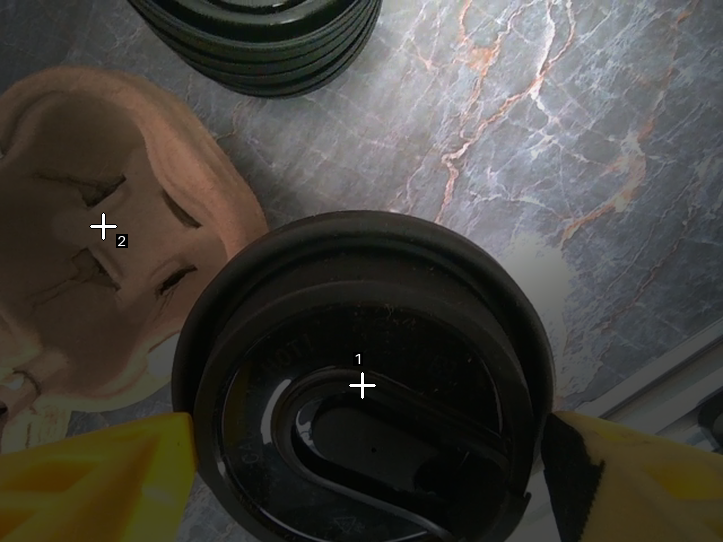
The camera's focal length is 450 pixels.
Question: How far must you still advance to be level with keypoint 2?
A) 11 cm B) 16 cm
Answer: A) 11 cm

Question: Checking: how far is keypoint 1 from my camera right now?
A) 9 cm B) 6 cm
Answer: A) 9 cm

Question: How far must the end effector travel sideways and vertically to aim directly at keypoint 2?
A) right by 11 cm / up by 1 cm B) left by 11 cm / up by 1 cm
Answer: B) left by 11 cm / up by 1 cm

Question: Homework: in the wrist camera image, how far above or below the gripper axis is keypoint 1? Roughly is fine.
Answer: up by 1 cm

